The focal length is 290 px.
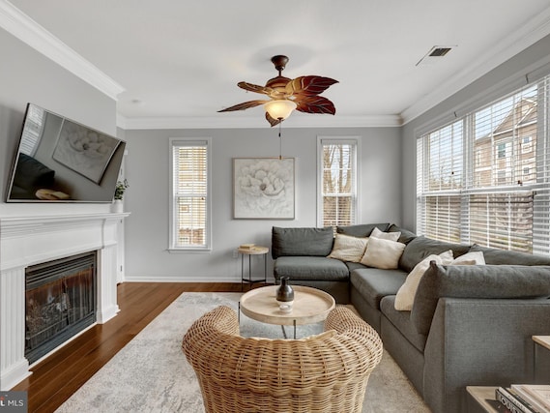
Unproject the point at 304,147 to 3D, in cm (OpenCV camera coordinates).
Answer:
(47, -93, 454)

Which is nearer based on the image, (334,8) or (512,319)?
(512,319)

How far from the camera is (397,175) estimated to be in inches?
181

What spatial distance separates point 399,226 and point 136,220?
13.8 feet

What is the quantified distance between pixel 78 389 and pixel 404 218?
14.2 feet

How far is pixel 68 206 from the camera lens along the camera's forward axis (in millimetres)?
2674

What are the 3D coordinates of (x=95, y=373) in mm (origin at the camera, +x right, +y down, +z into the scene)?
(-1353, 1257, 2137)

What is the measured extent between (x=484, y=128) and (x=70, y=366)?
4.21 m

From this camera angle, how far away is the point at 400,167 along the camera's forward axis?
459 centimetres

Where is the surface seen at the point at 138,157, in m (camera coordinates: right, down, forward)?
(-2.19, -0.79, 4.57)

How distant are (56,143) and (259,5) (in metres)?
1.91

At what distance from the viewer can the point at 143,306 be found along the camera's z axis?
11.7ft

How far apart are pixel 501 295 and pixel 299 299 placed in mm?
1384

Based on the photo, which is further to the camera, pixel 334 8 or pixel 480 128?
pixel 480 128

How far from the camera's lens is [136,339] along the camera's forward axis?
8.71 ft

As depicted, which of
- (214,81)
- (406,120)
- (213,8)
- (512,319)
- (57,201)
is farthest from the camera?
(406,120)

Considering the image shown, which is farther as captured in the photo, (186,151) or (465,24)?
(186,151)

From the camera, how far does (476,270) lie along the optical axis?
1.65 metres

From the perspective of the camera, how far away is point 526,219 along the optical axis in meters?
2.35

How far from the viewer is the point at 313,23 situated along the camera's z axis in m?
2.17

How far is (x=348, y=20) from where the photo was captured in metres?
2.15

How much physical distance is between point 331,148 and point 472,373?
3.53 m

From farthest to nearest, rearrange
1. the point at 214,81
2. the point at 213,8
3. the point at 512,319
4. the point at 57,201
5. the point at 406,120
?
1. the point at 406,120
2. the point at 214,81
3. the point at 57,201
4. the point at 213,8
5. the point at 512,319
